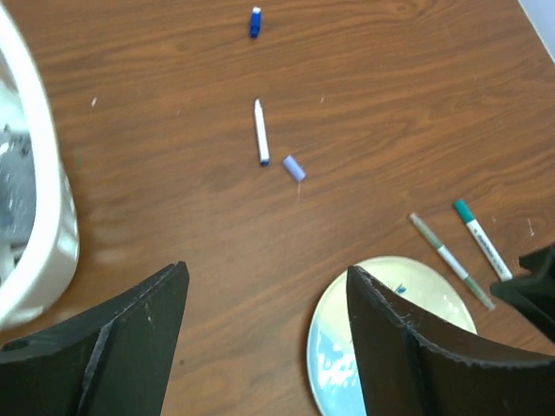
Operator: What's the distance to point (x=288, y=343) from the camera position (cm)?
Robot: 37.8 centimetres.
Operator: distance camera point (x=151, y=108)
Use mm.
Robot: 413 millimetres.
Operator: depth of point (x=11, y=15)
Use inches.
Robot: 15.9 inches.
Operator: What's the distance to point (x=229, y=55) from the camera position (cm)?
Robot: 45.6 centimetres.
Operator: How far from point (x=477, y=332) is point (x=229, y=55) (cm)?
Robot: 45.5 centimetres.
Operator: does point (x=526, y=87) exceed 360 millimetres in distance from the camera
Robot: Yes.
